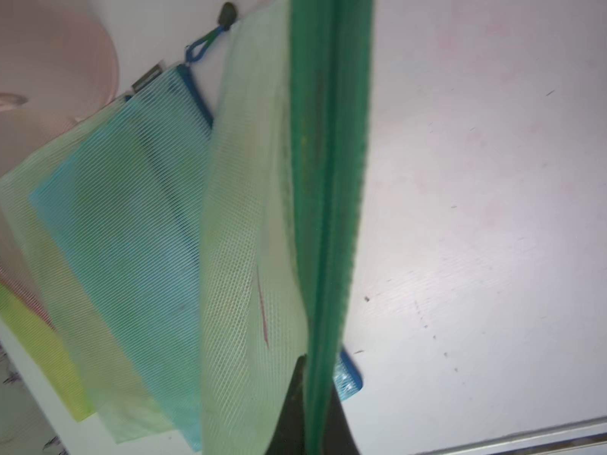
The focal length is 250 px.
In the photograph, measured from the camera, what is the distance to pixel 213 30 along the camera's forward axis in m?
0.220

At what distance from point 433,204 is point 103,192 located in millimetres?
329

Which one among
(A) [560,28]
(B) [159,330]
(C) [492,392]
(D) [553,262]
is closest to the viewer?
(A) [560,28]

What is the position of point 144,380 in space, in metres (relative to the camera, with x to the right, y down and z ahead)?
(-0.190, 0.172, 0.315)

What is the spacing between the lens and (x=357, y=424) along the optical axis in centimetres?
26.7

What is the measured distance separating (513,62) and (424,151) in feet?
0.256

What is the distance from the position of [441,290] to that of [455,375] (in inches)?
3.14

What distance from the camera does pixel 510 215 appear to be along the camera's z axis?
19.1 centimetres

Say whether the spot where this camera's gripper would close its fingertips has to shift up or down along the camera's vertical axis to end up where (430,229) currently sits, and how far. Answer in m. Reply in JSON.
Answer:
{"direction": "up", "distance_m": 0.048}

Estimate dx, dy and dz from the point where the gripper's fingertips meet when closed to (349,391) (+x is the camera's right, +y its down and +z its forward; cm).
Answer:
(4.3, 10.6, 16.1)

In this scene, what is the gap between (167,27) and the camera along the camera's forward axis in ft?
0.777

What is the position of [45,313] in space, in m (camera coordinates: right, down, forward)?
(-0.328, 0.103, 0.340)

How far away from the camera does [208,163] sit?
0.235 meters

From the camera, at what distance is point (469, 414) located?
232 mm

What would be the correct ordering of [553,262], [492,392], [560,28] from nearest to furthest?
[560,28]
[553,262]
[492,392]

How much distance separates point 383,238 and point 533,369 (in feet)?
0.541

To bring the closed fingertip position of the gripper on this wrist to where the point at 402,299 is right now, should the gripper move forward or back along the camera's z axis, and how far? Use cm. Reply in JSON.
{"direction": "forward", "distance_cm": 13.2}

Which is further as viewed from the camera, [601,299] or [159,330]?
[159,330]

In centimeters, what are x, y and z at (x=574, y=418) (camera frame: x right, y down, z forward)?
(23.4, 15.5, 21.1)

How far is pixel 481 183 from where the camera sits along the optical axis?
7.56 inches

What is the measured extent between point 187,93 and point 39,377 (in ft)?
1.435

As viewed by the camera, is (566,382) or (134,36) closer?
(566,382)

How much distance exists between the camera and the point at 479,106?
7.15 inches

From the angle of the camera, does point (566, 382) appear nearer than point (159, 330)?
Yes

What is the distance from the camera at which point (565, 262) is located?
0.615 feet

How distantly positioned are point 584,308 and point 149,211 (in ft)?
1.297

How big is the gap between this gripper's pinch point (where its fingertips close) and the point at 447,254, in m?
0.166
